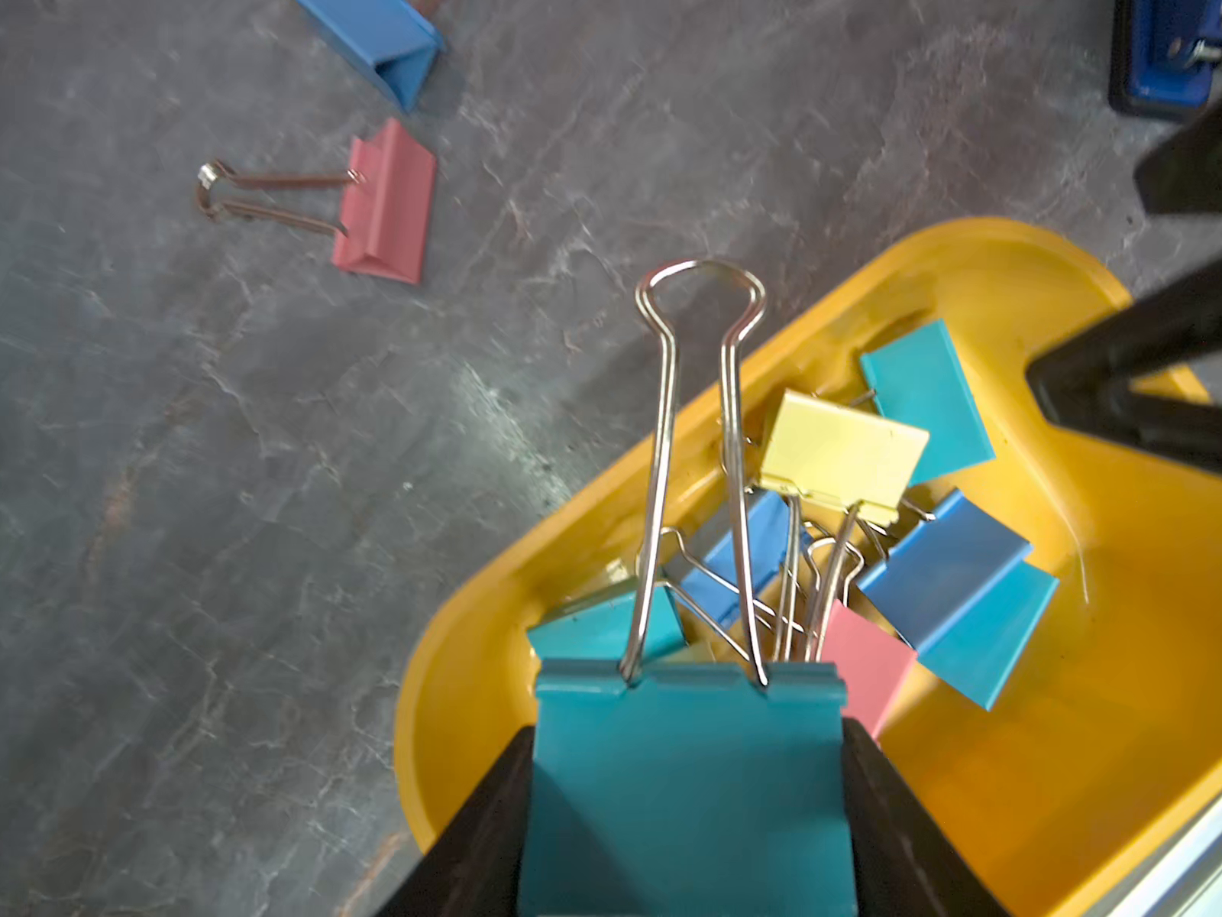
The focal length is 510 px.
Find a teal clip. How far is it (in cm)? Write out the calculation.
Pixel: (915, 371)
Opposite edges: (900, 338), (951, 472)
Size in pixels = sqrt((951 - 900)^2 + (472 - 338)^2) = 143 px
True size ≈ 4.9 cm
Distance = focal length * true size / size in pixels = 510 * 4.9 / 143 = 17.5 cm
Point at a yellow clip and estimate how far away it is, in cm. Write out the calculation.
Pixel: (843, 456)
Opposite edges: (769, 435), (910, 480)
Size in pixels = sqrt((910 - 769)^2 + (480 - 435)^2) = 148 px
True size ≈ 4.9 cm
Distance = focal length * true size / size in pixels = 510 * 4.9 / 148 = 16.9 cm
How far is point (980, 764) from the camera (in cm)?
18.6
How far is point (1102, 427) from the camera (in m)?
0.10
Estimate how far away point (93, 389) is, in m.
0.21
